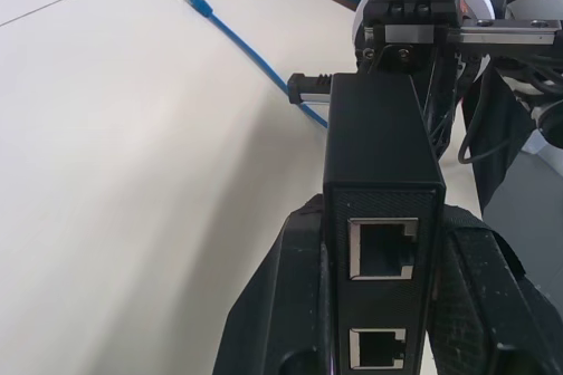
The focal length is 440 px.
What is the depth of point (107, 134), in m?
0.259
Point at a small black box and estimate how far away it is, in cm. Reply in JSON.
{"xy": [384, 186], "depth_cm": 7.3}
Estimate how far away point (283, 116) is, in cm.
35.2
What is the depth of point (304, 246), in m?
0.075
